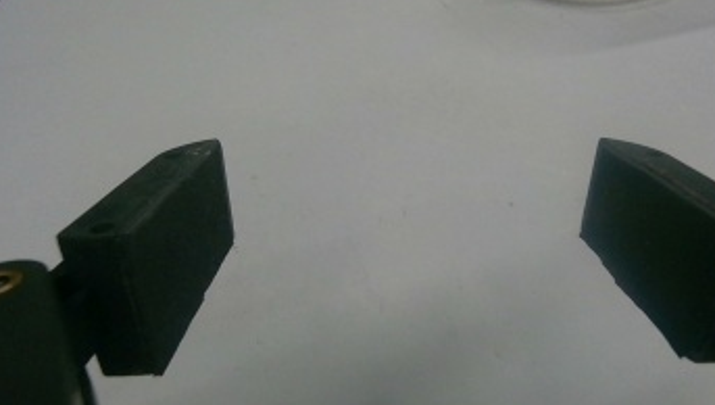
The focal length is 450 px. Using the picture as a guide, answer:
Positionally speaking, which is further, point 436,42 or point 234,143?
point 436,42

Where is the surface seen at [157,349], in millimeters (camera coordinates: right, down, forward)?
(-32, 24, 75)

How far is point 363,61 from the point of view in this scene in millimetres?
251

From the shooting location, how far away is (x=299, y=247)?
0.164m

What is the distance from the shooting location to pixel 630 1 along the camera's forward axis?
0.955ft

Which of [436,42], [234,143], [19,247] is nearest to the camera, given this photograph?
[19,247]

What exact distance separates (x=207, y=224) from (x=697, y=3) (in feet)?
1.162

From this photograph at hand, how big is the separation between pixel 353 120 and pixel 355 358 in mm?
117

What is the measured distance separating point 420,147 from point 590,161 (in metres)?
0.074

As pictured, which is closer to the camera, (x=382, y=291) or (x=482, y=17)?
(x=382, y=291)

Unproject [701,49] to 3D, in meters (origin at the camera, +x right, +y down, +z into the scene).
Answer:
(0.200, -0.089, 0.247)

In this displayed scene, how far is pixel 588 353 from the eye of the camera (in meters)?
0.131

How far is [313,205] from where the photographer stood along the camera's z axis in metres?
0.179

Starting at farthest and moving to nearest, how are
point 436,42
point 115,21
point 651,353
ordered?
1. point 115,21
2. point 436,42
3. point 651,353

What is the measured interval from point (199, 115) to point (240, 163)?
44 millimetres

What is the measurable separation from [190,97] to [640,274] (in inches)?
8.50

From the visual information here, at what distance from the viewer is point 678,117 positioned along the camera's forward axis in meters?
0.205

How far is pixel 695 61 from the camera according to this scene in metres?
0.238

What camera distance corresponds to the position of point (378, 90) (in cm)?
23.1

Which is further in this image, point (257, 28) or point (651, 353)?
point (257, 28)

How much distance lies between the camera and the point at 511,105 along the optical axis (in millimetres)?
217

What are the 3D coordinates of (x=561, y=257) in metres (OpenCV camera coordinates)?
(0.072, 0.020, 0.155)

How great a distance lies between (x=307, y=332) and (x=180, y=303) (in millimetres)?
65
